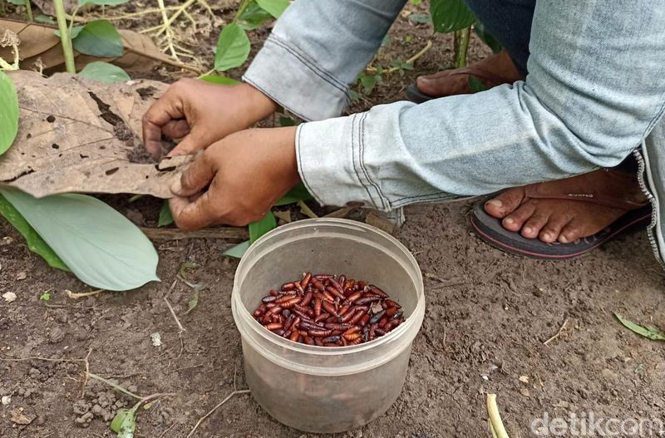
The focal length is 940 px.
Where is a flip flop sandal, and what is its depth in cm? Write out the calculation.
Pixel: (559, 249)
Edge pixels: (479, 236), (650, 218)
Apparent size = √((650 − 479)² + (236 − 218)²) = 172 px
Physical size ≈ 16.5 cm
Depth = focal length × physical size / apparent size = 940 × 16.5 / 172 = 90.2 cm
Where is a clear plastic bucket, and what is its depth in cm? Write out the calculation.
Pixel: (324, 368)
Edge pixels: (321, 431), (332, 219)
Apparent size = √((332 − 321)² + (431 − 219)²) = 212 px
Physical size ≈ 16.6 cm
Depth = focal length × physical size / apparent size = 940 × 16.6 / 212 = 73.6 cm
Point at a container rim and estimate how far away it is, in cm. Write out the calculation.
Pixel: (317, 349)
Edge pixels: (233, 289), (424, 301)
Apparent size = √((424 − 233)² + (301 − 289)²) = 191 px
Physical size ≈ 14.4 cm
Depth = focal length × physical size / apparent size = 940 × 14.4 / 191 = 70.9 cm
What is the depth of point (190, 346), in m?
0.79
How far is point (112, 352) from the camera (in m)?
0.78
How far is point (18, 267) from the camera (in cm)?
83.1
